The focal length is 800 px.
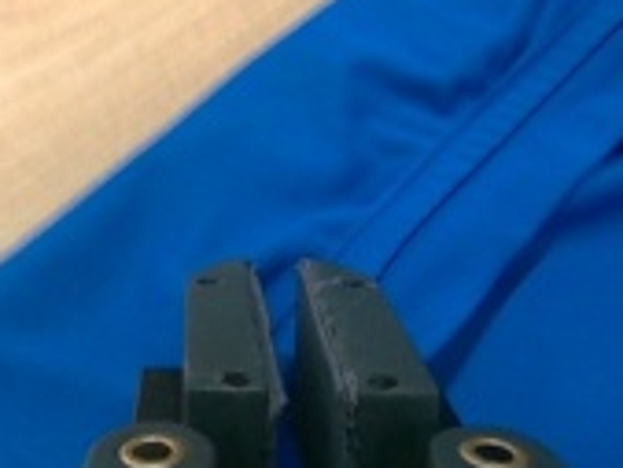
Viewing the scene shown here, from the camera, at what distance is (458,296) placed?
0.114 m

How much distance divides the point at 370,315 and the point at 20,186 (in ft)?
0.268

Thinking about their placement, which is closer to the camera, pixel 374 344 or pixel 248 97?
pixel 374 344

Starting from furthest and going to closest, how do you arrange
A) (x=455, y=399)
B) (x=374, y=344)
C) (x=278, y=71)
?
(x=278, y=71) > (x=455, y=399) > (x=374, y=344)

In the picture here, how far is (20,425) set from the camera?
0.323 feet

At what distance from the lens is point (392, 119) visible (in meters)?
0.142

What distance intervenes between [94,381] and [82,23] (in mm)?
91

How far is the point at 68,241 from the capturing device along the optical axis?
11.9cm

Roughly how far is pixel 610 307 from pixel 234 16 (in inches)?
3.75

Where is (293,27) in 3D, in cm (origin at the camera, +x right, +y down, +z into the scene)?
(-0.4, -4.1, 16.1)

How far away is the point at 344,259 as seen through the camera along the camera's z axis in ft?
0.390

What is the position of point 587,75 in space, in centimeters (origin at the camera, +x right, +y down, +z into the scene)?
(4.8, -2.8, 14.9)

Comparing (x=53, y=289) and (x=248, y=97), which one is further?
(x=248, y=97)

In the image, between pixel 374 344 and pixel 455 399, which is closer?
pixel 374 344

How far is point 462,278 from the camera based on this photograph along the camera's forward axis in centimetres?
11.6

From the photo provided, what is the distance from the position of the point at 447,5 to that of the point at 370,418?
108 mm

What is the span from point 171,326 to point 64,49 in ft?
0.256

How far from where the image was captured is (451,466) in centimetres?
7.0

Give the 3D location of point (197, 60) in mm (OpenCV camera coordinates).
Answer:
(-23, -35, 162)

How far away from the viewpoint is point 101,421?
0.100 meters

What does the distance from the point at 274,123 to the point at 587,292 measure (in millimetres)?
56

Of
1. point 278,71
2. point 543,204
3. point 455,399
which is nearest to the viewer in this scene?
point 455,399

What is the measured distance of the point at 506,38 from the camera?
15.4 cm
